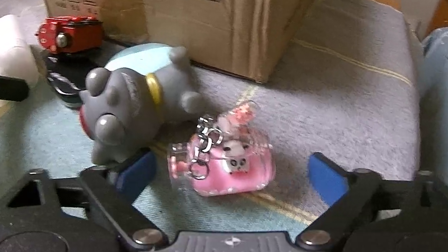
[request] Quick check: how far is the grey figurine at [126, 107] from the pink keychain jar at [226, 157]? Reply in plain English.
[reply] It's about 5.6 cm.
[request] Ignore everything else; how wide is the pink keychain jar at [226, 157]? Reply in plain English.
[reply] 5.2 cm
[request] Tell me the distance between the camera and the red car at [60, 35]. Reply in plain English.
[reply] Roughly 18.3 cm.
